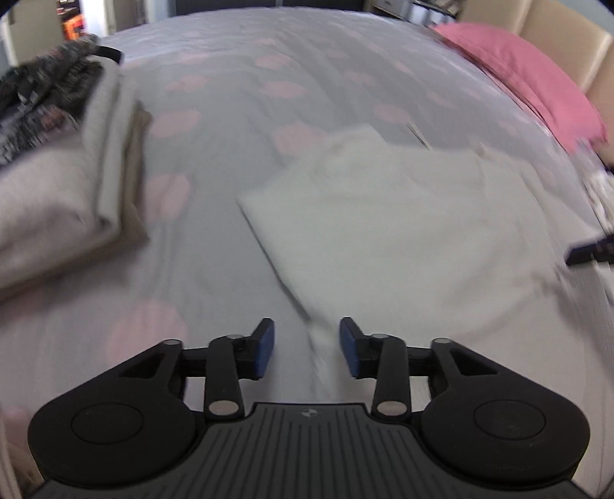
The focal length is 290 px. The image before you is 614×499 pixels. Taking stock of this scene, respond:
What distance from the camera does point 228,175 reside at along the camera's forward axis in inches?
11.27

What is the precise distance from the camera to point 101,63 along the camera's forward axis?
0.701 feet

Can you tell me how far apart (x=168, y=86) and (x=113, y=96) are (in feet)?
0.735

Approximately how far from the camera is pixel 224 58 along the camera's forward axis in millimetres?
482

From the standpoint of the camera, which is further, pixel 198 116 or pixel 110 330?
pixel 198 116

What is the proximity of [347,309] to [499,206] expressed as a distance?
0.920 feet

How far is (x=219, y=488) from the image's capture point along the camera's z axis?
1.41 inches

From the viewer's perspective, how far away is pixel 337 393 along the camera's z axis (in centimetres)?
18.5

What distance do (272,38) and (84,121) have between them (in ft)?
2.092

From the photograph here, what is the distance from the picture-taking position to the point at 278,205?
0.265 m

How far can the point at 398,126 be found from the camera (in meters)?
0.388

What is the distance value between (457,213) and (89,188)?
349mm

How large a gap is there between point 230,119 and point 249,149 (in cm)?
7.8

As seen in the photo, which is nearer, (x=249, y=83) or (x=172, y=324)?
(x=172, y=324)

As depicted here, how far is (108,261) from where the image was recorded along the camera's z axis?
0.214 m

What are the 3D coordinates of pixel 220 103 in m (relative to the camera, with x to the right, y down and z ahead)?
(-0.132, -0.226, 0.369)

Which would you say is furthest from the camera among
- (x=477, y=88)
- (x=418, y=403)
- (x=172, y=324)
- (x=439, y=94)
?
(x=477, y=88)

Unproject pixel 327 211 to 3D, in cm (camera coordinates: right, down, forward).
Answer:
(1.7, -4.1, 26.1)

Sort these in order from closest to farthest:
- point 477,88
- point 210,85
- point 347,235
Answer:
point 347,235, point 210,85, point 477,88

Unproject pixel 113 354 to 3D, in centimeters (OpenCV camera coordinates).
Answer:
(-15.2, 7.7, 17.5)

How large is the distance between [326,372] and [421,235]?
0.151m

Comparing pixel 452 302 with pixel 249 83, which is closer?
pixel 452 302

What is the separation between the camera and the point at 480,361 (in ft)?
0.246
